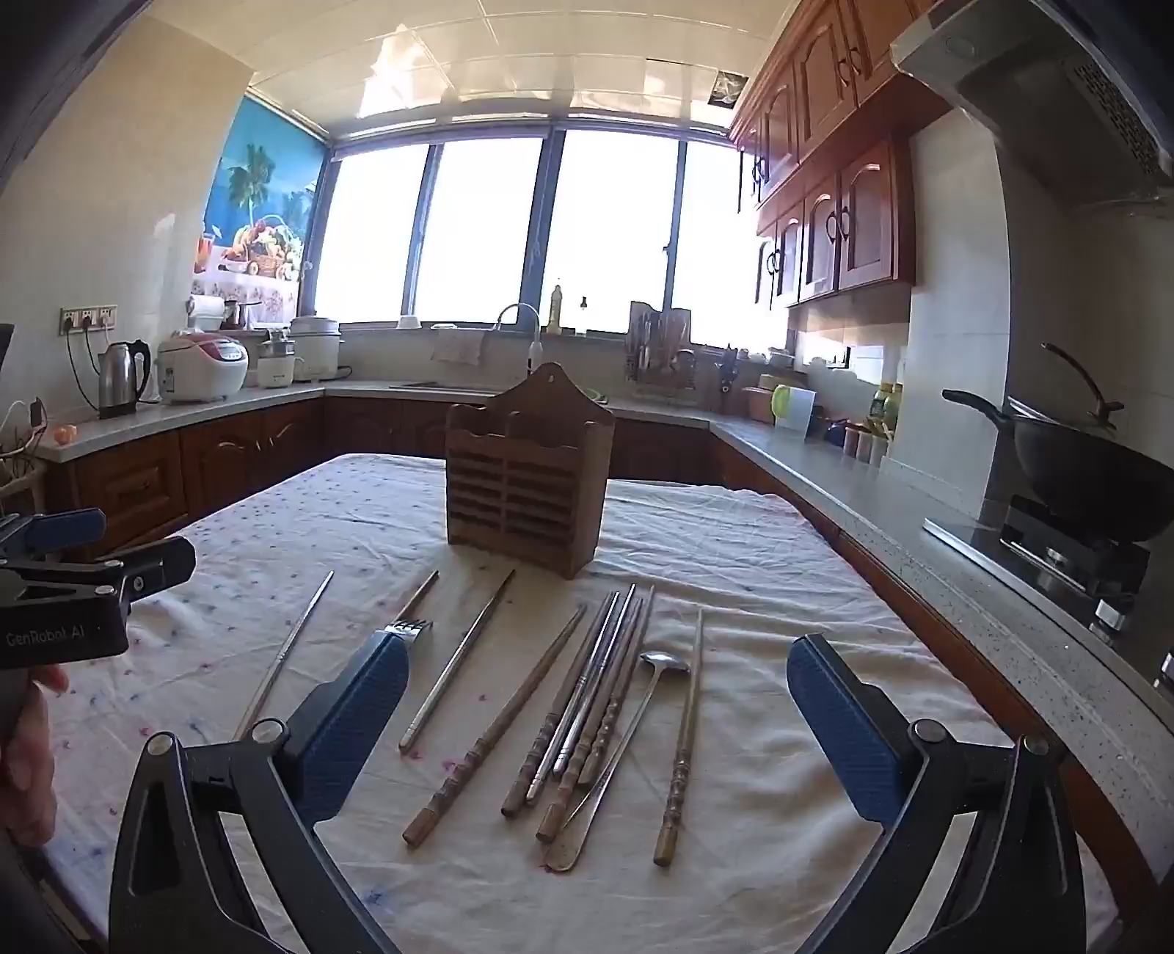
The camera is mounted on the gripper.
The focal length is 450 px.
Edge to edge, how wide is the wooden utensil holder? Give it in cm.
around 15.6 centimeters
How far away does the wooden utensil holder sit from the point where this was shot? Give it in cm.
around 38.7 centimeters
